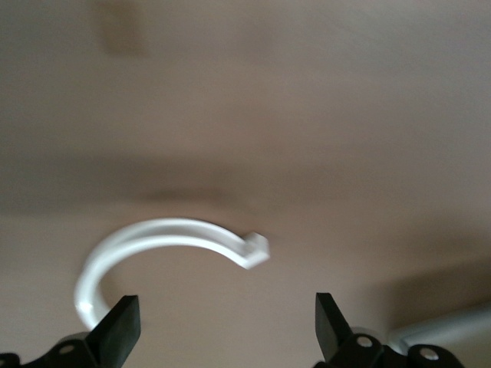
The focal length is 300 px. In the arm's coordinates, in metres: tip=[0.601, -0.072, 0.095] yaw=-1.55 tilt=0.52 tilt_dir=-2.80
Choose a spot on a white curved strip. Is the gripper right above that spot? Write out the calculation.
White curved strip: at (249, 251)
Spot straight below the gripper: (213, 197)
Gap right in the picture ≈ 0.027 m
Gap up in the picture ≈ -0.051 m
Picture right, in the arm's axes = (cos(yaw), sin(yaw)) = (cos(-1.55), sin(-1.55)) = (0.021, -1.000)
Picture up, in the arm's axes = (-sin(yaw), cos(yaw)) = (1.000, 0.021)
Move = gap right × picture right + gap up × picture up = 0.027 × (0.021, -1.000) + (-0.051) × (1.000, 0.021) = (-0.050, -0.028) m
Target = tip + move = (0.601, -0.072) + (-0.050, -0.028) = (0.551, -0.100) m
Length of the move = √((-0.050)² + (-0.028)²) = 0.057 m
Lined up (within 0.02 m)? 0.057 ≥ 0.02, so no
